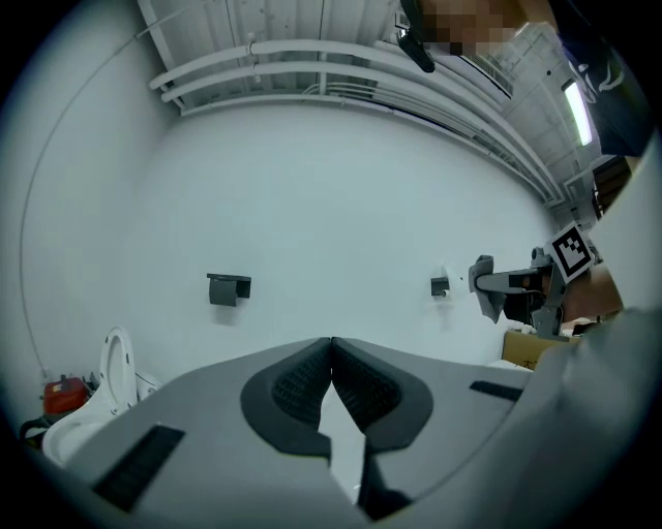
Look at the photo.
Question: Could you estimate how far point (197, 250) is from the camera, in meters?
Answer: 0.737 m

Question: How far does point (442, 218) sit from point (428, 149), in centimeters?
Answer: 71.6 cm

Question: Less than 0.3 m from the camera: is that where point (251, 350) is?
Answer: No

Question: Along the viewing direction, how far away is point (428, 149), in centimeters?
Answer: 108.5 cm

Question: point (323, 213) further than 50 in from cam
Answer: No

